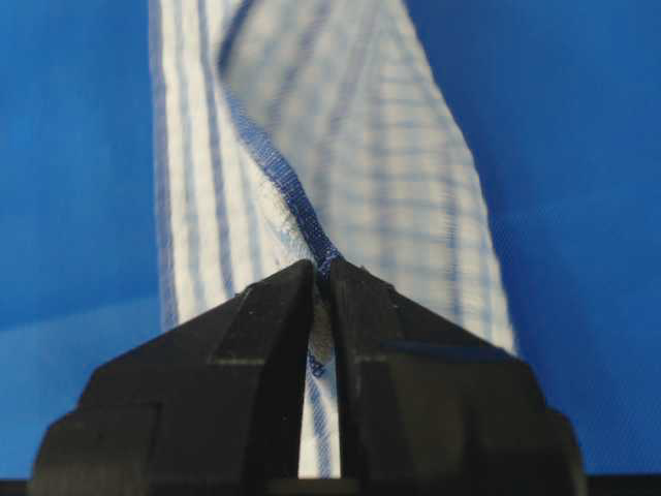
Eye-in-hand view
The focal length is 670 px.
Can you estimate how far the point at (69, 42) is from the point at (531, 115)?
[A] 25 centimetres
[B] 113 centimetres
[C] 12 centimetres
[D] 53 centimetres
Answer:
A
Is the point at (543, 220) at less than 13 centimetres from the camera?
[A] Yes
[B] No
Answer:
B
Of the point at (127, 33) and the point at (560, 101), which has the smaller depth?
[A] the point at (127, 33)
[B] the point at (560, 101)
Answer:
B
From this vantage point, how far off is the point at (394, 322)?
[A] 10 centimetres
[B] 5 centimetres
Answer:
A
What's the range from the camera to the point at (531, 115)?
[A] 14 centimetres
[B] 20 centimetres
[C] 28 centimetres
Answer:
C
